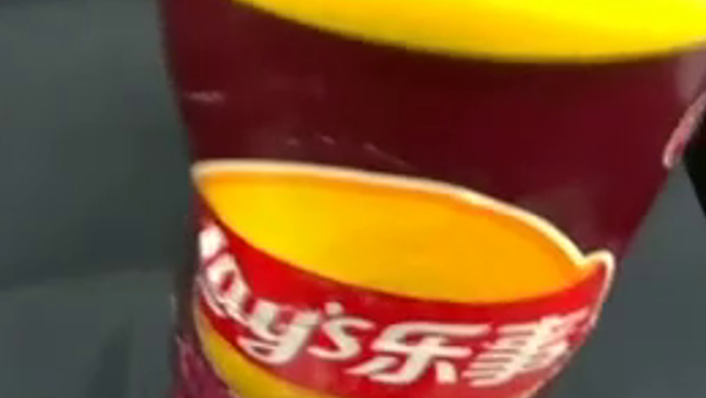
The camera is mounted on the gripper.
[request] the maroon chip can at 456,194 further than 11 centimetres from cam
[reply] No.
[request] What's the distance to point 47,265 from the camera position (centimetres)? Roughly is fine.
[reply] Around 27 centimetres.
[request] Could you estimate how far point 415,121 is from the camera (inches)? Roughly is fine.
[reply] Around 3 inches.
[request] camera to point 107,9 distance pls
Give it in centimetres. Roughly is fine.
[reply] Around 36 centimetres.
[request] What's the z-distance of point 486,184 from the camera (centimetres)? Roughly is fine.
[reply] Around 8 centimetres.
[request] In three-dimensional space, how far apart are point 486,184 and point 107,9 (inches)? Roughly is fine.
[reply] Around 13 inches.
